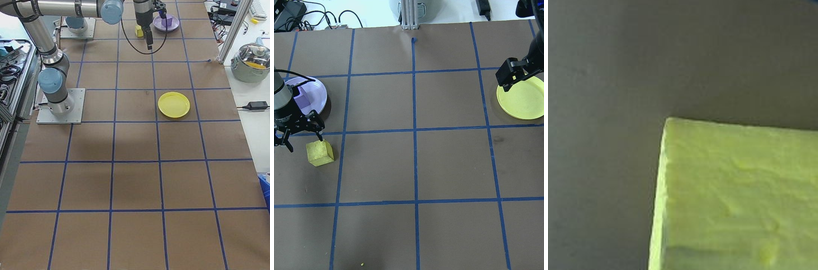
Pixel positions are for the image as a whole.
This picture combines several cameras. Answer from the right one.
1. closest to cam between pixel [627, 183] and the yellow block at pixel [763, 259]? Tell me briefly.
The yellow block at pixel [763, 259], it seems.
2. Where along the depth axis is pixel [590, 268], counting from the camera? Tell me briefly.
About 0.234 m.
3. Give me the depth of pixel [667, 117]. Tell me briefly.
Maybe 0.196 m.
